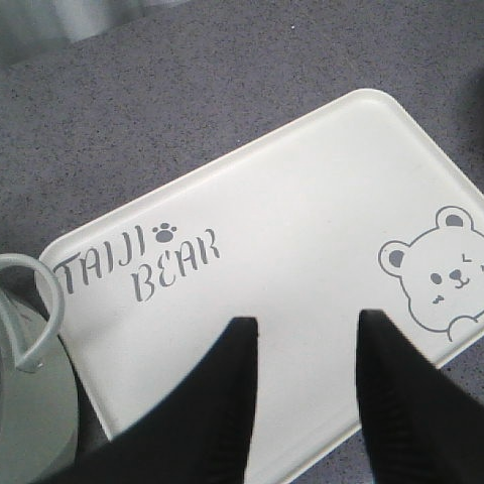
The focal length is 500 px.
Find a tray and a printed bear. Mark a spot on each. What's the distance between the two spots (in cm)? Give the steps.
Tray: at (341, 214), depth ~ 45.4 cm
Printed bear: at (453, 272), depth ~ 43.7 cm
Difference across the image ~ 10.9 cm
Depth difference = 45.4 - 43.7 = 1.7 cm
Straight-line distance = sqrt(difference across the image**2 + depth difference**2) = sqrt(10.9**2 + 1.7**2) = 11.0 cm
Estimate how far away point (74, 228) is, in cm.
43.6
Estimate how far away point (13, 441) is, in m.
0.26
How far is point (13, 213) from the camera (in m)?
0.44
